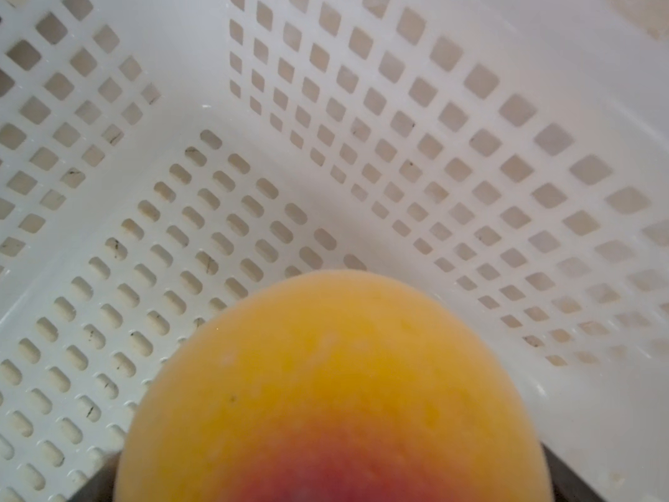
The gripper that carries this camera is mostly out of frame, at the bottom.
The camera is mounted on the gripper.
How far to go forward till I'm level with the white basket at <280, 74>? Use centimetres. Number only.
8.7

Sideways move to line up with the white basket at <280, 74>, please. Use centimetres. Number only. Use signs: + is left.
1.7

